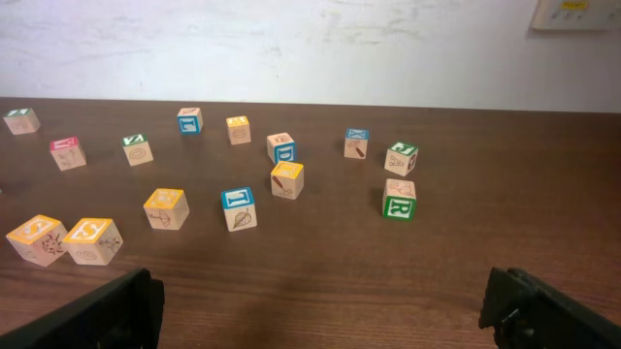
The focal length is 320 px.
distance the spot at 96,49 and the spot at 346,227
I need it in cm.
56.8 cm.
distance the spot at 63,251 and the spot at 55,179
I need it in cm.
15.1 cm.
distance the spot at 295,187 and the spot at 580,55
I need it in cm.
54.9 cm.
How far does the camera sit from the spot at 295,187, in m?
0.360 m.
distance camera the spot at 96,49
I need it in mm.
571 mm.
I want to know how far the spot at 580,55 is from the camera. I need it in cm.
52.8 cm.
